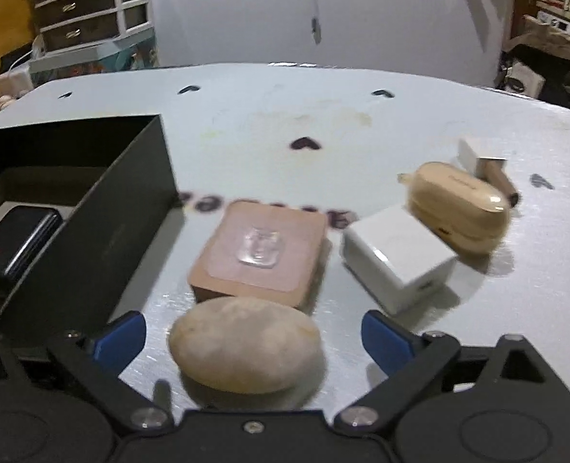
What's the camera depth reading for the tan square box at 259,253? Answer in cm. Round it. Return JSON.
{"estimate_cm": 20}
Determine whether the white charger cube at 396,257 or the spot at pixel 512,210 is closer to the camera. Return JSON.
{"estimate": "white charger cube at 396,257"}
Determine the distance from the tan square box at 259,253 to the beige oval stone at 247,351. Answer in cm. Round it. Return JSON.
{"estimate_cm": 7}
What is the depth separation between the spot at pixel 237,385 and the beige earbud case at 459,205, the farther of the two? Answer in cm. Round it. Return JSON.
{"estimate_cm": 6}
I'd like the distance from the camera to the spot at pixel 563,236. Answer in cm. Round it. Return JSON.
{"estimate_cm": 22}
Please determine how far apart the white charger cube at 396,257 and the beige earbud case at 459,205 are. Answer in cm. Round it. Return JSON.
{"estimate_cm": 6}
